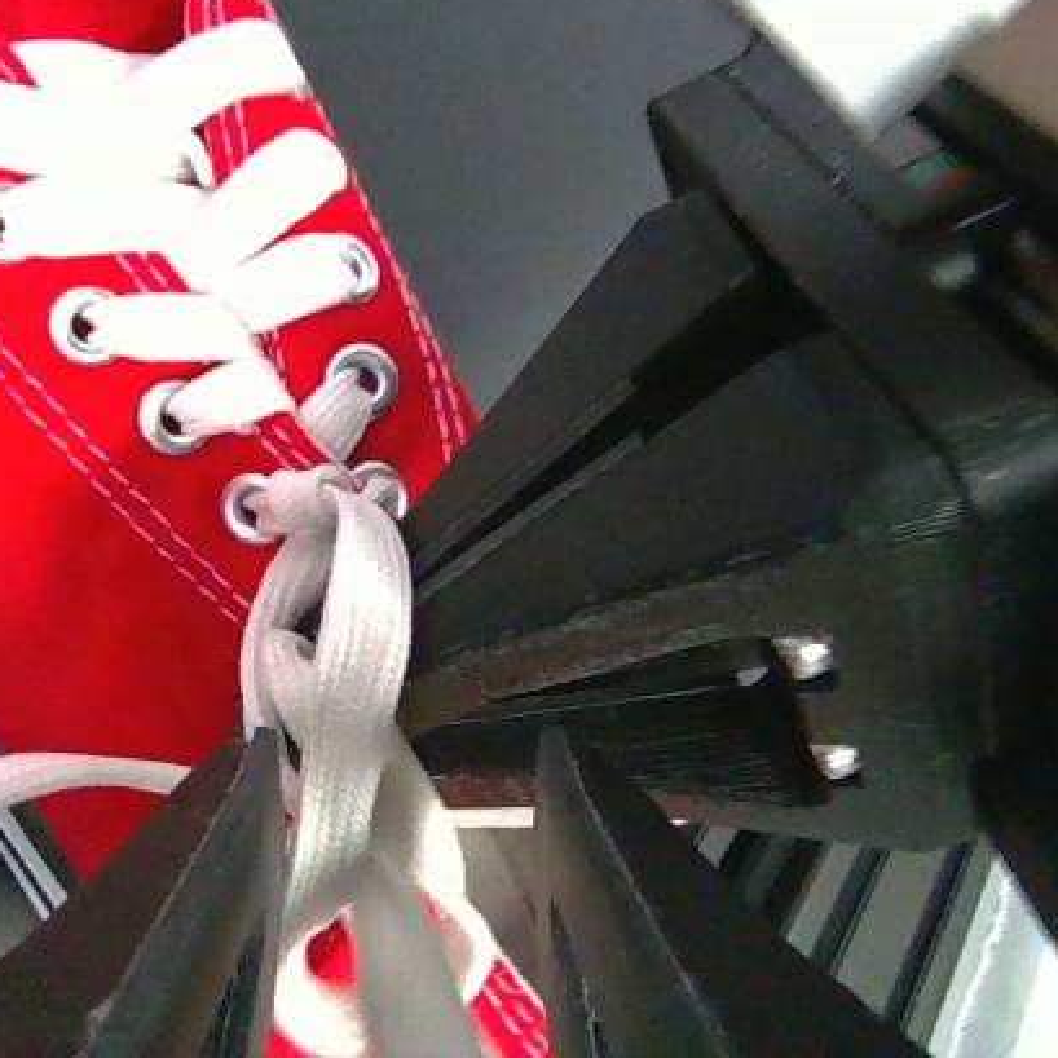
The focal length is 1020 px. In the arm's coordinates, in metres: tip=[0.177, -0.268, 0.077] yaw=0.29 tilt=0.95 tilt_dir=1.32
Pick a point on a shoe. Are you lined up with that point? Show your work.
Shoe: at (27, 267)
Spot straight below the gripper: (125, 789)
Offset right in the image ≈ -0.033 m
Offset up in the image ≈ 0.061 m
Image right, in the arm's axes = (cos(yaw), sin(yaw)) = (cos(0.29), sin(0.29)) = (0.958, 0.286)
Image up, in the arm's axes = (-sin(yaw), cos(yaw)) = (-0.286, 0.958)
Move = offset right × image right + offset up × image up = -0.033 × (0.958, 0.286) + 0.061 × (-0.286, 0.958) = (-0.049, 0.049) m
New position = tip + move = (0.177, -0.268) + (-0.049, 0.049) = (0.128, -0.219) m
Distance to move = √((-0.049)² + 0.049²) = 0.069 m
Lined up (within 0.02 m)? 0.069 ≥ 0.02, so no
